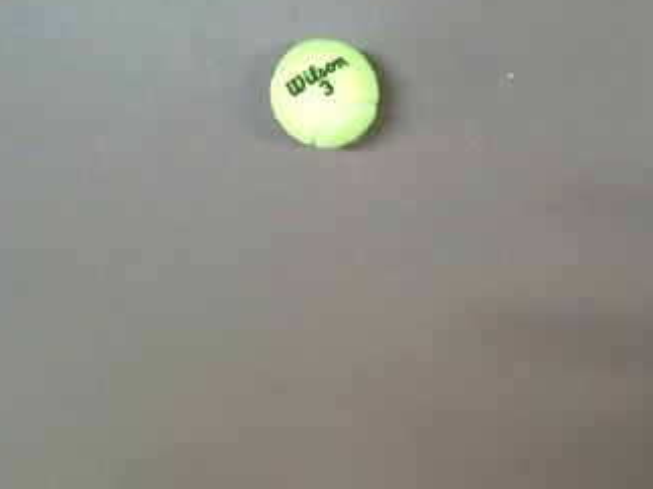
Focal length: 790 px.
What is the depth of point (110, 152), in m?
0.553
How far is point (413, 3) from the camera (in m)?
0.525
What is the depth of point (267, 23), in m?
0.531
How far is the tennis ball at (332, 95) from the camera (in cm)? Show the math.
Actual span ≈ 6.8 cm
Endpoints: (271, 80), (377, 106)
Span in the image = √((377 − 271)² + (106 − 80)²) = 109 px
Distance = focal length × actual span / span in the image = 790 × 6.8 / 109 = 49.3 cm
